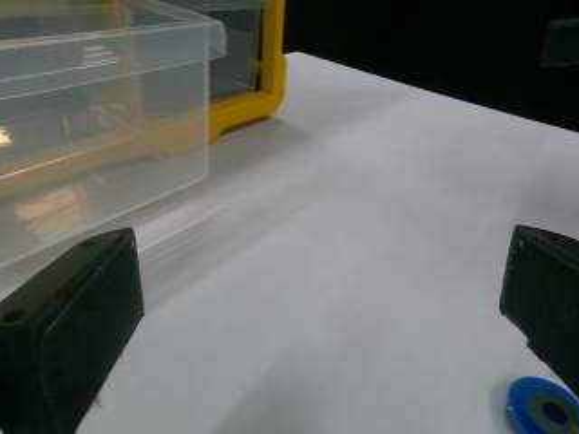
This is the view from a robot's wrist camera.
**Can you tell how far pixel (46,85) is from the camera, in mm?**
Roughly 122 mm.

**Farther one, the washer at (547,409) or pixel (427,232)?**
Pixel (427,232).

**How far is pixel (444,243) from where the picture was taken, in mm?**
Roughly 224 mm.

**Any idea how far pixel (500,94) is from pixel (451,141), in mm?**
Roughly 375 mm.

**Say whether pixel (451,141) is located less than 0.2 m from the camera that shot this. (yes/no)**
No.

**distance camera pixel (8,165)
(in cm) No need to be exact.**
Roughly 14 cm.

